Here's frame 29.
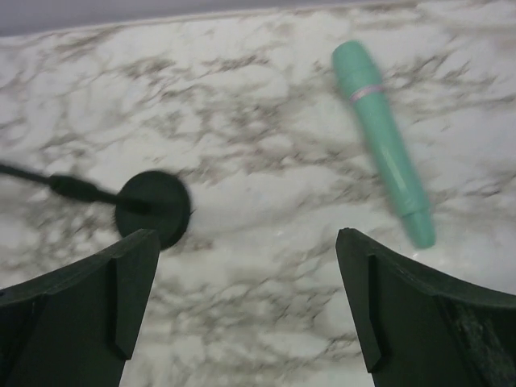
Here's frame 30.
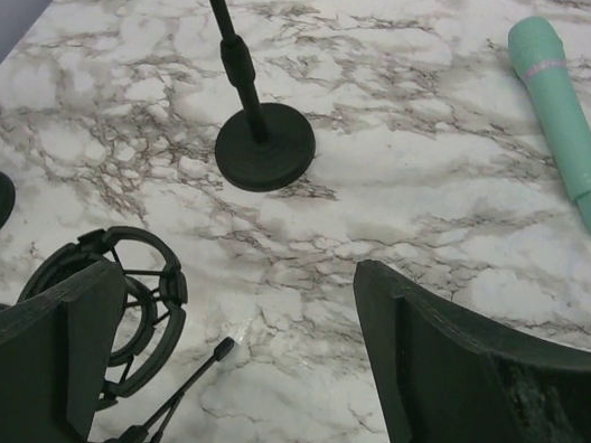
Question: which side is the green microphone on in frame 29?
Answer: Right.

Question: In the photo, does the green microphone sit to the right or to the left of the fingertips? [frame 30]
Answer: Right.

